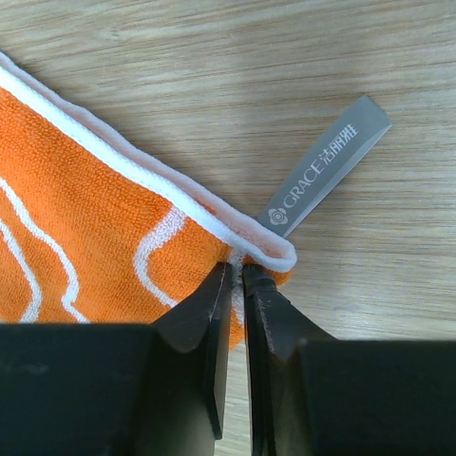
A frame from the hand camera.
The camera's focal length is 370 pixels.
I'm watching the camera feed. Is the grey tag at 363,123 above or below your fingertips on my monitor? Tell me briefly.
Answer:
The grey tag at 363,123 appears above the fingertips in the image.
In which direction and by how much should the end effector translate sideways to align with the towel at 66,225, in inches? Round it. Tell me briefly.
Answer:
The lateral offset of the towel at 66,225 from the gripper fingertips is 3 in left.
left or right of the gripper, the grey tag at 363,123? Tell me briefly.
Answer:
To grasp the grey tag at 363,123, the jaws have to slide right.
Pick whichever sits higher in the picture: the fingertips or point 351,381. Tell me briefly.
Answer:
In the picture, the fingertips appear higher than point 351,381.
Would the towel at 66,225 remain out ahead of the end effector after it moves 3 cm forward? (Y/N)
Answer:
N.
